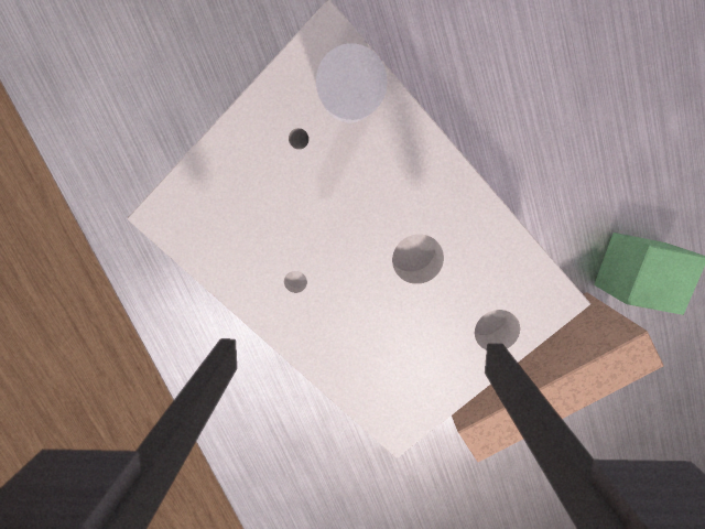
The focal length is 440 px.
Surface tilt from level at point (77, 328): 0 deg
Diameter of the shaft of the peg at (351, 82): 2.1 centimetres
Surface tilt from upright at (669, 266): 90 deg
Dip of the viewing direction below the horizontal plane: 74 deg
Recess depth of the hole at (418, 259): 1.7 centimetres
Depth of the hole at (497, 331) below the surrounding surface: 1.6 centimetres
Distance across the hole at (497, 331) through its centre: 1.9 centimetres
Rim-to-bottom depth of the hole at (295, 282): 0.6 centimetres
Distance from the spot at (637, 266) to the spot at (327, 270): 16.8 centimetres
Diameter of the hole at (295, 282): 0.9 centimetres
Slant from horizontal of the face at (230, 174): 0 deg
